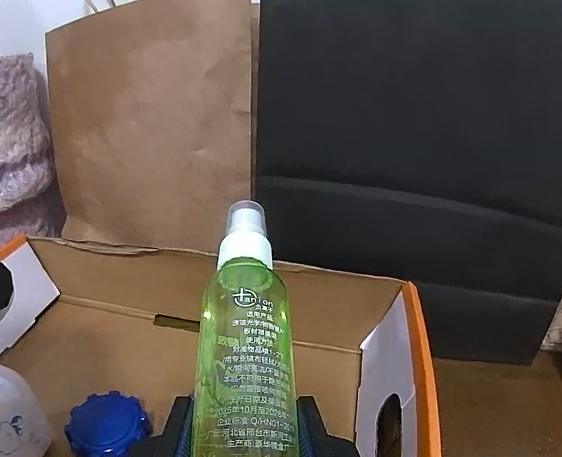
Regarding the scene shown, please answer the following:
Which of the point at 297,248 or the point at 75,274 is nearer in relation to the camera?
the point at 297,248

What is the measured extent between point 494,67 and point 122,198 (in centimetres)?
29.8

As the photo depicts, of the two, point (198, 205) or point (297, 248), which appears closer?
point (297, 248)

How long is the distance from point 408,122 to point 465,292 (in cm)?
12.7

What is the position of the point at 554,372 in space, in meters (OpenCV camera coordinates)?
(0.249, 0.110, 0.256)

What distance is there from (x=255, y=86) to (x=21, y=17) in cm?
28.8

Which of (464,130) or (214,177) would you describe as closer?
(464,130)

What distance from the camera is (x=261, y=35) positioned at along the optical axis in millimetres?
211

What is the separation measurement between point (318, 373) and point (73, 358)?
0.186m

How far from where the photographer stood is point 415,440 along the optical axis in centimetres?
13.9

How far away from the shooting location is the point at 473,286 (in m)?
0.251

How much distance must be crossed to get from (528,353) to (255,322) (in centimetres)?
27.7

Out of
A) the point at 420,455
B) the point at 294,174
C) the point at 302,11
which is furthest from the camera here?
the point at 294,174

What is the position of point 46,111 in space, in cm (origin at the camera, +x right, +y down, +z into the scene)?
(-23.8, -13.7, 33.3)

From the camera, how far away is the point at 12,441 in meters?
0.135

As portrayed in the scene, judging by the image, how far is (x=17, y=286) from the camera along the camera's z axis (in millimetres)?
264

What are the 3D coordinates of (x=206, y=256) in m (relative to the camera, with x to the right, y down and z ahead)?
(-0.052, 0.019, 0.262)

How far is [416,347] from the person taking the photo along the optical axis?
0.608 feet

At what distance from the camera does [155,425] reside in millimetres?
201

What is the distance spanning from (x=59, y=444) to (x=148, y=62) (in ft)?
0.918

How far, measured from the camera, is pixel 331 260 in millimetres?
259

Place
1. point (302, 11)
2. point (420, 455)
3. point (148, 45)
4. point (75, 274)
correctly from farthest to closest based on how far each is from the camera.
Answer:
point (75, 274) > point (148, 45) > point (302, 11) > point (420, 455)

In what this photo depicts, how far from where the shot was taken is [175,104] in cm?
27.4
